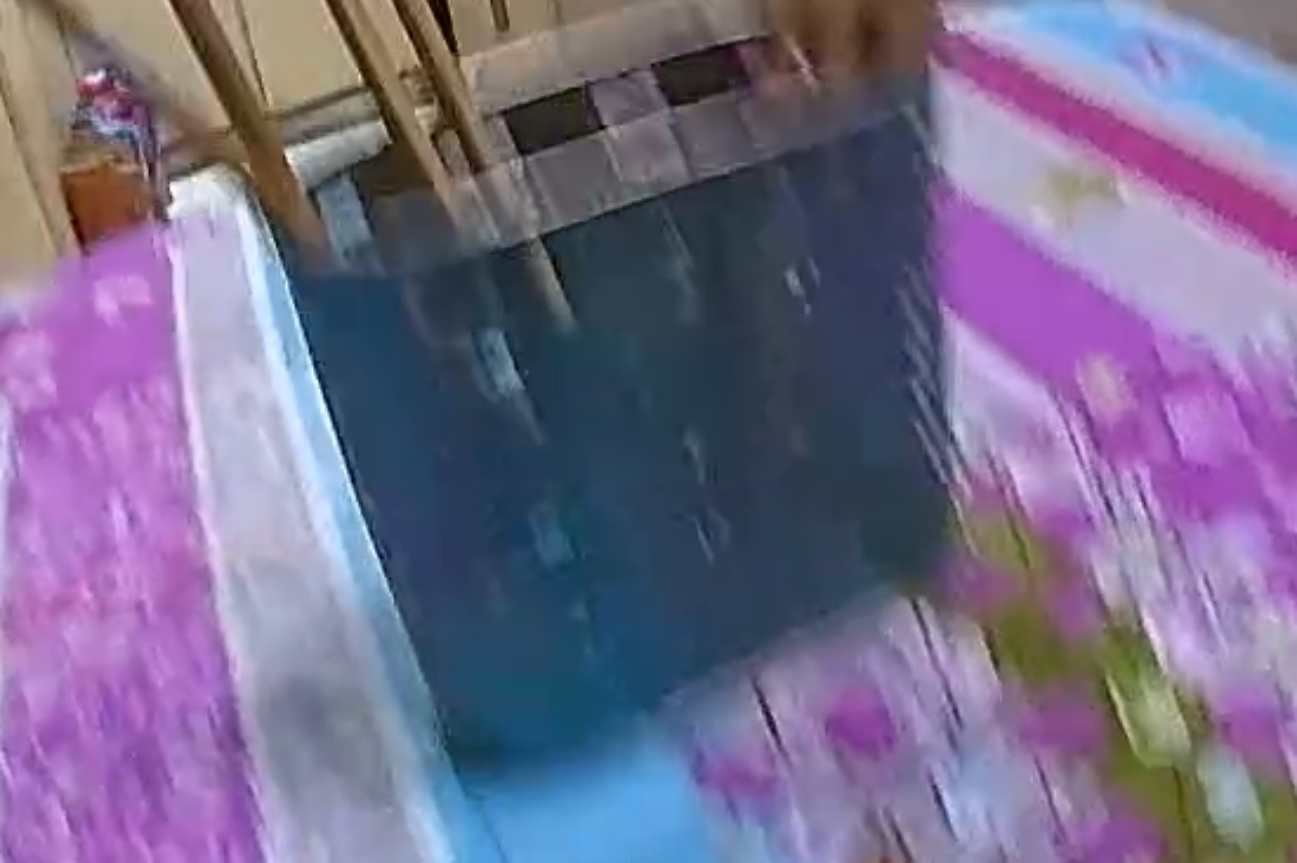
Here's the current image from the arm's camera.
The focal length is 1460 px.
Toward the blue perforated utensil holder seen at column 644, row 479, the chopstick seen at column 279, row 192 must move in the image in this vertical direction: down.
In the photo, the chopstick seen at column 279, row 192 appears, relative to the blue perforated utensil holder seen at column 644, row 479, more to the left.
